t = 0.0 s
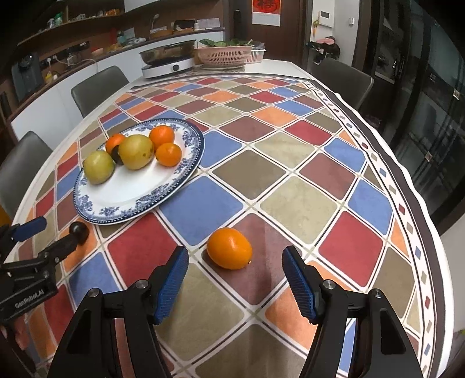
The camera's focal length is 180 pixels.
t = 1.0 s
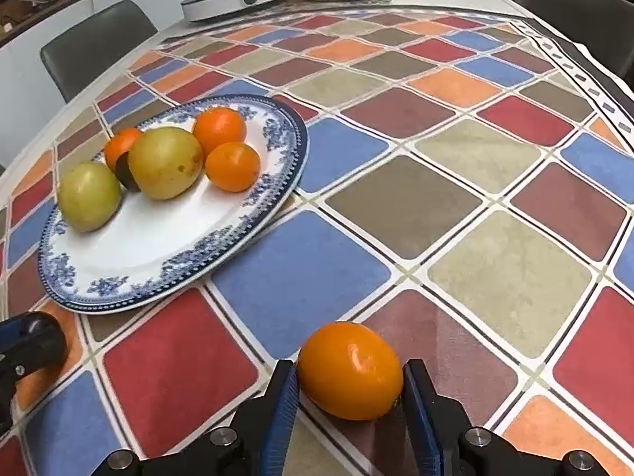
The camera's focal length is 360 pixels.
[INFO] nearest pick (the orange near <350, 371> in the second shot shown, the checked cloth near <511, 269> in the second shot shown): orange
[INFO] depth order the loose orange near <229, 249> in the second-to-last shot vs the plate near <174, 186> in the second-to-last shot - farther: plate
